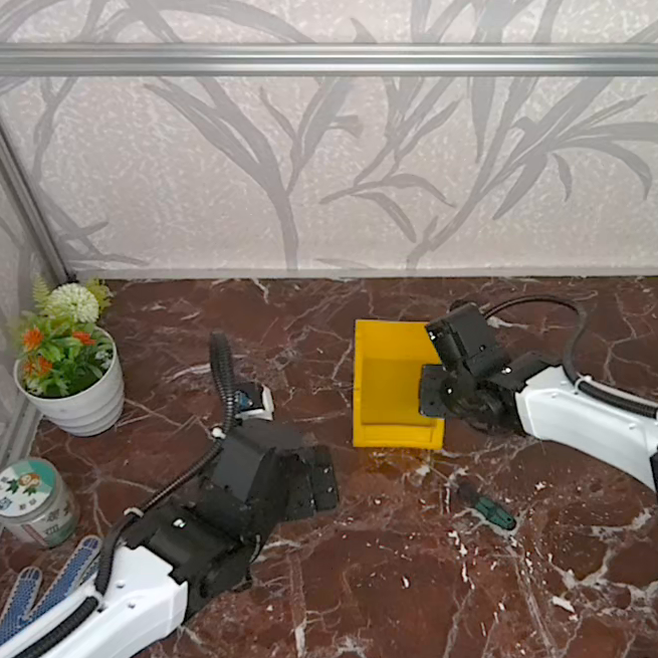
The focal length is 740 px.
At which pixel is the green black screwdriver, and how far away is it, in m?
(497, 510), 0.943 m
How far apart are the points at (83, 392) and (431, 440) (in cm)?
45.7
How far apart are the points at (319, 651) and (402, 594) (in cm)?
11.8
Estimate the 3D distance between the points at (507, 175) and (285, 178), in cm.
34.1
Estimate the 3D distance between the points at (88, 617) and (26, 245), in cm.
82.7
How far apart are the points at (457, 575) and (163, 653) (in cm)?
35.7
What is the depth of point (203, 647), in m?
0.858
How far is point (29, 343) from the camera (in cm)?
89.8
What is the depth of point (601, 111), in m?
1.054
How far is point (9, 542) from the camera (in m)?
0.937
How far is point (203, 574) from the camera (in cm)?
56.8
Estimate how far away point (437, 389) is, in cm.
90.7
